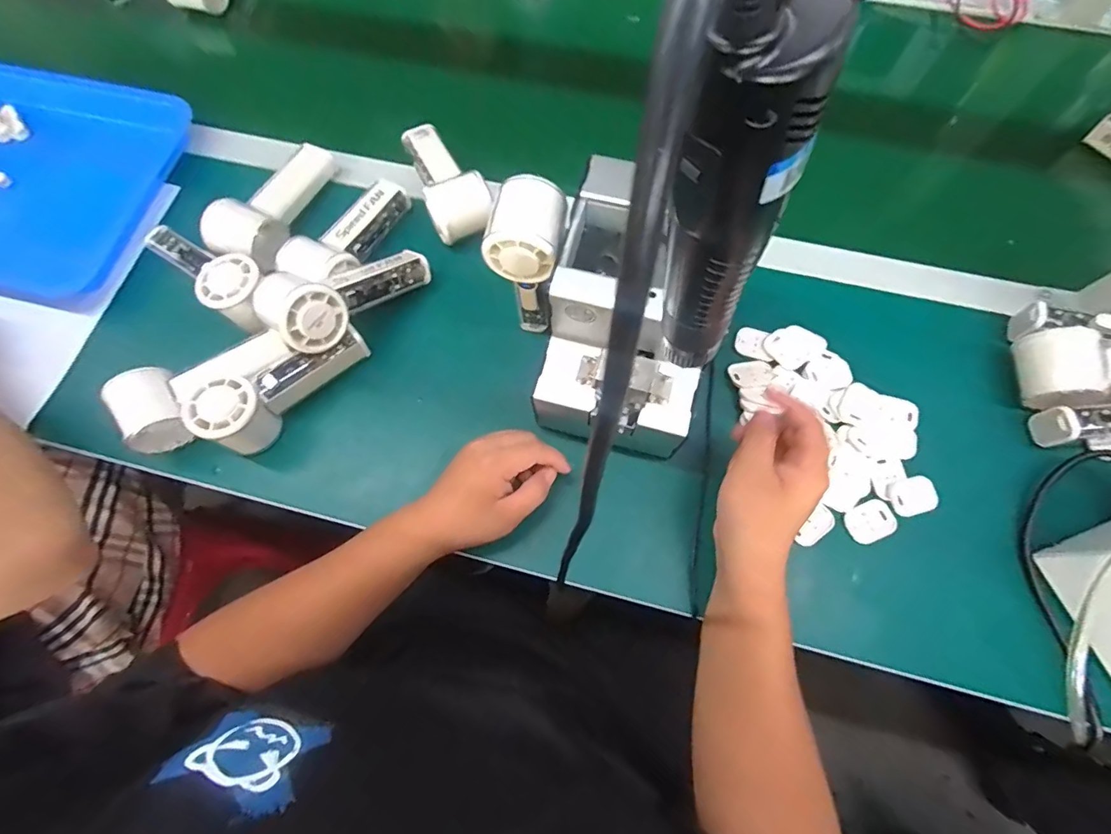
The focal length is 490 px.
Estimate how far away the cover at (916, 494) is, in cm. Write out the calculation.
Edges: (886, 497), (939, 497)
Real size ~ 4.6 cm
Size in the image = 939 - 886 = 53 px
Distance from the camera = focal length * real size / size in the image = 490 * 4.6 / 53 = 42.5 cm
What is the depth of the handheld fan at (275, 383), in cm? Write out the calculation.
Edges: (187, 429), (363, 338)
Real size ~ 17.9 cm
Size in the image = sqrt((363 - 187)**2 + (429 - 338)**2) = 198 px
Distance from the camera = focal length * real size / size in the image = 490 * 17.9 / 198 = 44.3 cm
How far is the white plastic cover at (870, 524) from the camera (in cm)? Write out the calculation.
Edges: (848, 533), (892, 511)
Real size ~ 4.3 cm
Size in the image = sqrt((892 - 848)**2 + (533 - 511)**2) = 49 px
Distance from the camera = focal length * real size / size in the image = 490 * 4.3 / 49 = 43.0 cm
